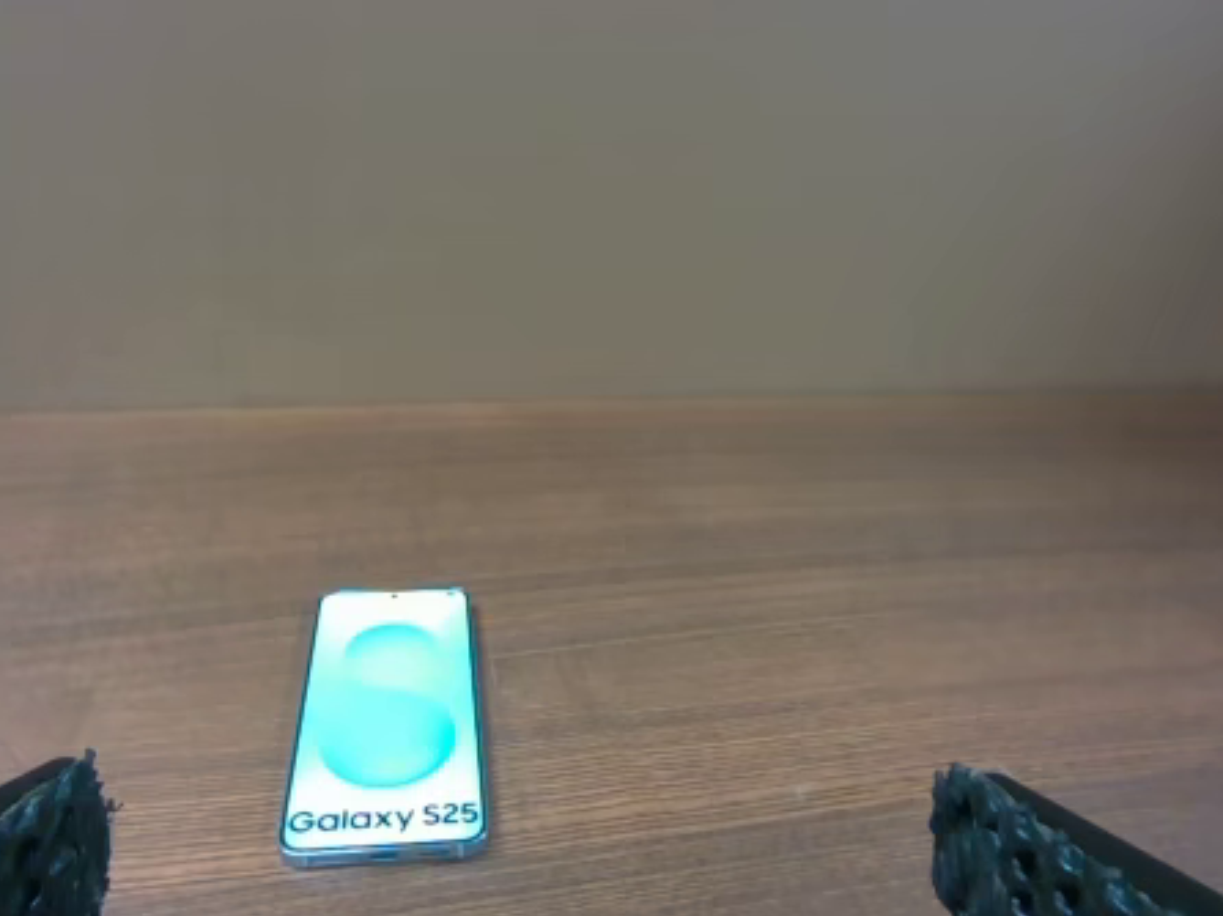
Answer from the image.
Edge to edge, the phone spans 6.9 centimeters.
